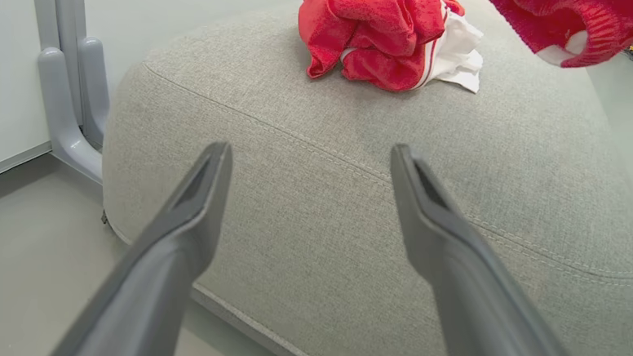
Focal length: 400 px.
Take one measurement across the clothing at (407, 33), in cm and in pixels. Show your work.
Actual size ≈ 18.4 cm
Edges: (299, 16), (475, 45)
Size in pixels = √((475 - 299)² + (45 - 16)²) = 178 px
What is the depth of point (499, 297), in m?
0.064
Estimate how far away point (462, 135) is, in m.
0.347
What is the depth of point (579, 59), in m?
0.221
